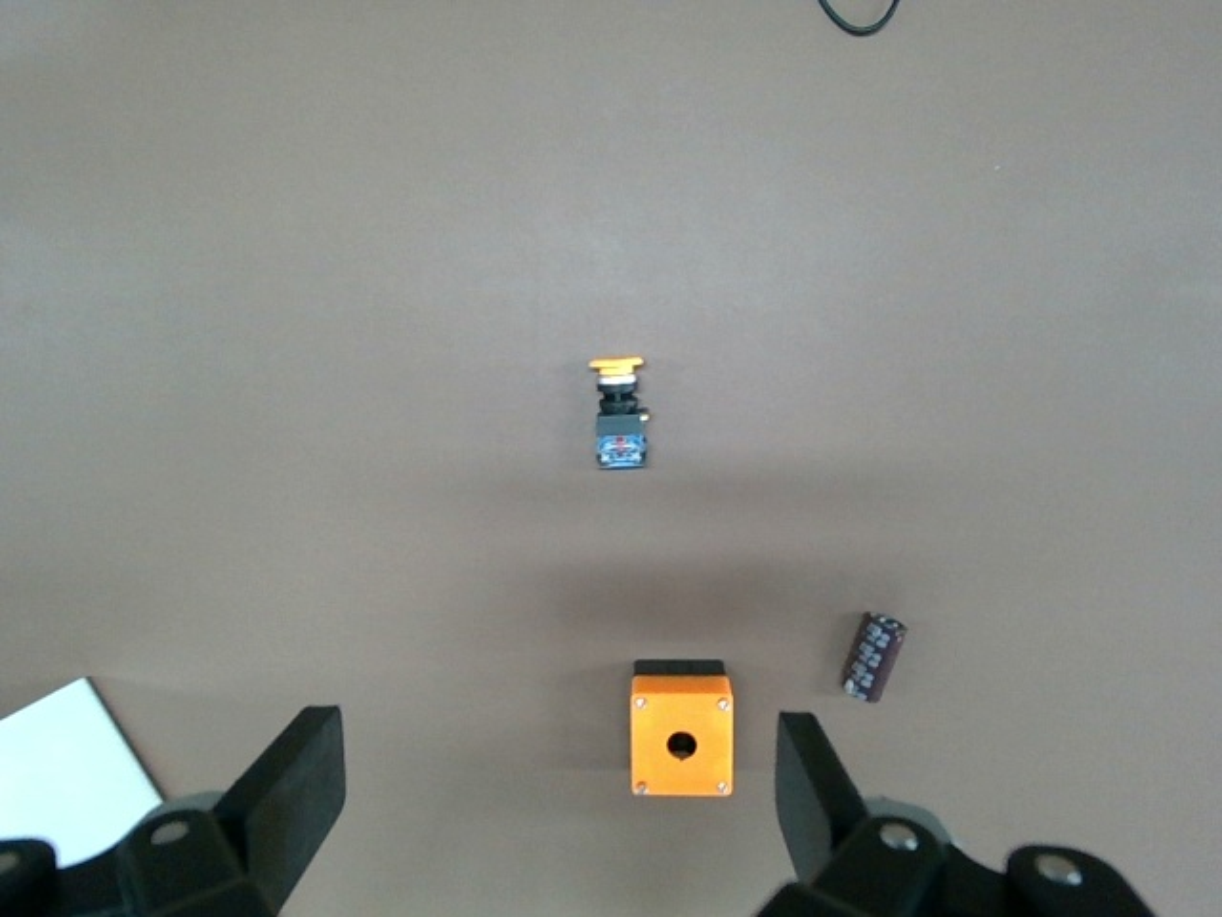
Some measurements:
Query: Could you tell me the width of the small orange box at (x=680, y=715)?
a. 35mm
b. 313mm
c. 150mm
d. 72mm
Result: d
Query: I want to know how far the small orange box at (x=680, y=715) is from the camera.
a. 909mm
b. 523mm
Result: b
